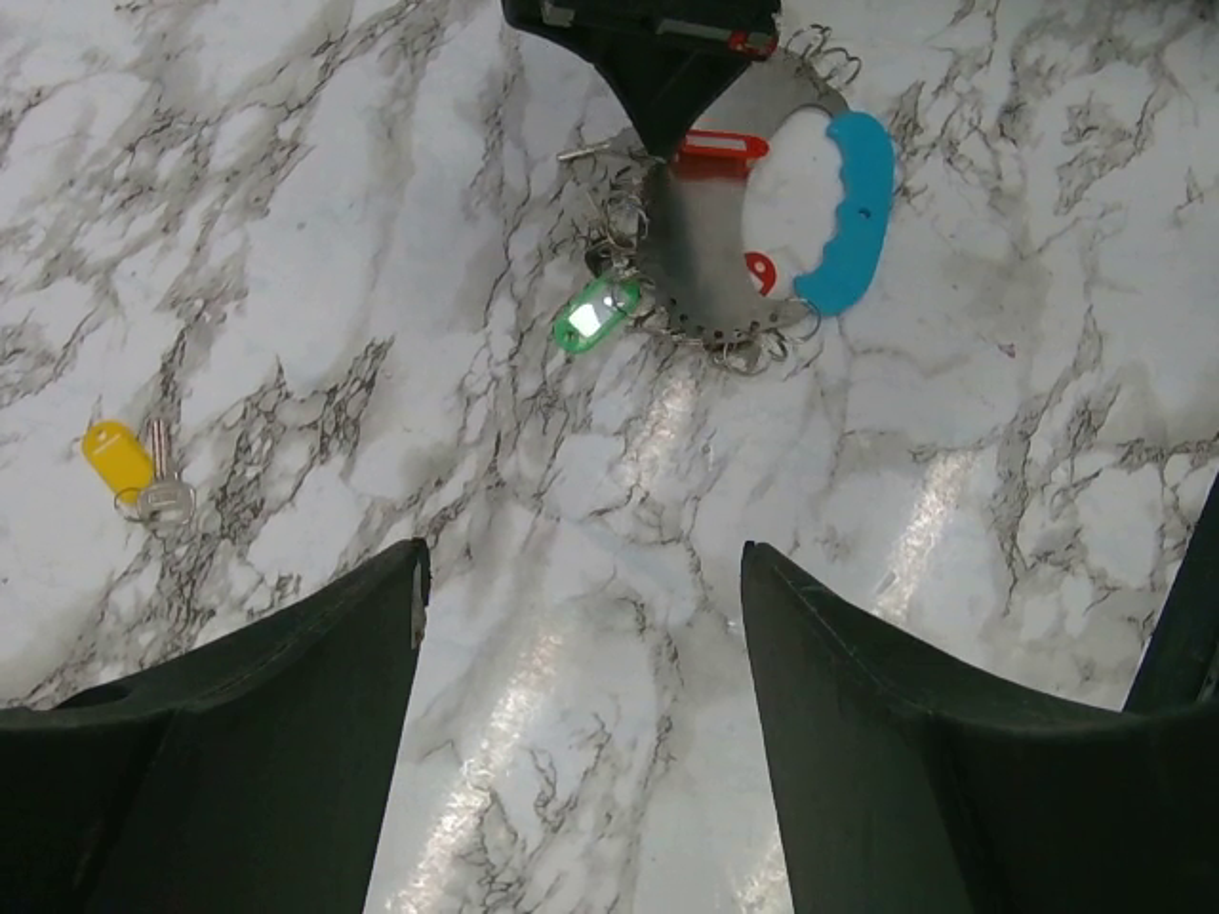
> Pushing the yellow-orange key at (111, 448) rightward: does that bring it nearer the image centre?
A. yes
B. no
A
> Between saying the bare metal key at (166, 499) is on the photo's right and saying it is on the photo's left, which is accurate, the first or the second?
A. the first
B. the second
B
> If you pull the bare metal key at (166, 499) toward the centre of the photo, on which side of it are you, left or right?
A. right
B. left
A
